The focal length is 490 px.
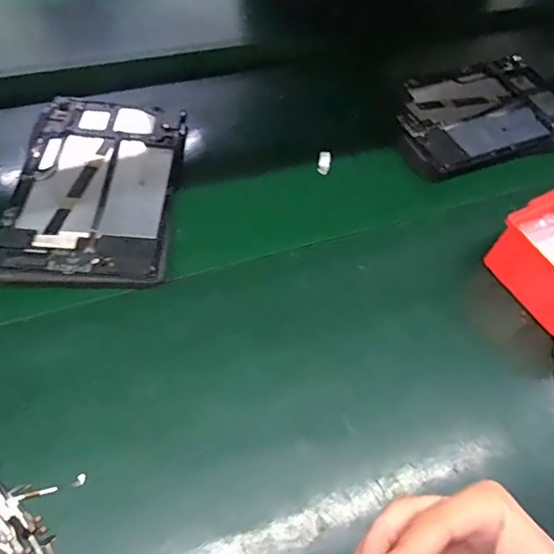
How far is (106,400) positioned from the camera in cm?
38.9

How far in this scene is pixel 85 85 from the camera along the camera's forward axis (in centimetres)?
61.4

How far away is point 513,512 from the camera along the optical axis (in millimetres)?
240

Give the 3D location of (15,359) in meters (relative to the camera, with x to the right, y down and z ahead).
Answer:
(-0.223, 0.071, 0.415)

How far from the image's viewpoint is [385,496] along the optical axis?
1.214 ft

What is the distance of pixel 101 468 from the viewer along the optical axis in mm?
359

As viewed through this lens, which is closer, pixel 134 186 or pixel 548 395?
pixel 548 395

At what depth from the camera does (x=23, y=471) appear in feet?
1.157

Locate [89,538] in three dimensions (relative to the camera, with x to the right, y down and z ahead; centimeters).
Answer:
(-12.9, 17.9, 33.4)

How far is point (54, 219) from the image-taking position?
1.547ft

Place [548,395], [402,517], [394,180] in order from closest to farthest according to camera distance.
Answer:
[402,517], [548,395], [394,180]

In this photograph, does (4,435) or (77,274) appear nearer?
(4,435)

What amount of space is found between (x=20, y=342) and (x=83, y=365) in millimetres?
64

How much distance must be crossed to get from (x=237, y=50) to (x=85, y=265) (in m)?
0.384

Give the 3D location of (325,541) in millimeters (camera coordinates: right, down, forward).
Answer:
(34, 187, 346)

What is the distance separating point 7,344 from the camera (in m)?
0.422

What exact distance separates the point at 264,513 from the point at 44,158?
0.417m

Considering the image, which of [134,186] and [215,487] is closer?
[215,487]

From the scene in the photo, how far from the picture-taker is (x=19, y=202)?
0.481 metres

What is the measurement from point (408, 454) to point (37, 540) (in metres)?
0.274

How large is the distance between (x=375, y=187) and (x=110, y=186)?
285 millimetres

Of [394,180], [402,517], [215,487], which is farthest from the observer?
[394,180]

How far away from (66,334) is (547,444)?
0.420 m
